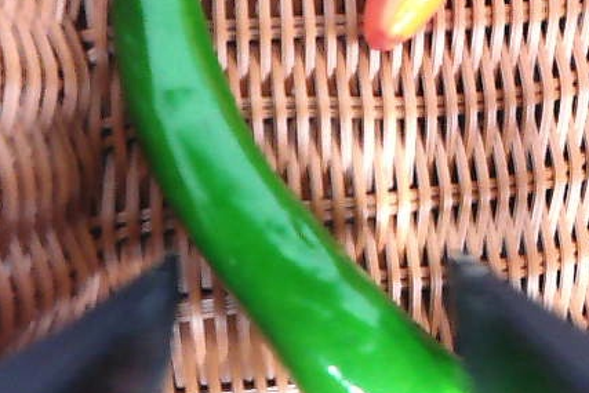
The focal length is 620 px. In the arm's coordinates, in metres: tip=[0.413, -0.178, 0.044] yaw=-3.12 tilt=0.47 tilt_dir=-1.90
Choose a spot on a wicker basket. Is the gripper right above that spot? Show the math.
Wicker basket: at (556, 134)
Where the gripper would land: (316, 272)
Error right in the picture ≈ 0.072 m
Error up in the picture ≈ 0.032 m
Picture right, in the arm's axes = (cos(yaw), sin(yaw)) = (cos(-3.12), sin(-3.12)) = (-1.000, -0.022)
Picture up, in the arm's axes = (-sin(yaw), cos(yaw)) = (0.022, -1.000)
Move = error right × picture right + error up × picture up = 0.072 × (-1.000, -0.022) + 0.032 × (0.022, -1.000) = (-0.071, -0.034) m
Target = tip + move = (0.413, -0.178) + (-0.071, -0.034) = (0.342, -0.212) m
Distance to move = √((-0.071)² + (-0.034)²) = 0.079 m
Lined up (within 0.02 m)? 0.079 ≥ 0.02, so no
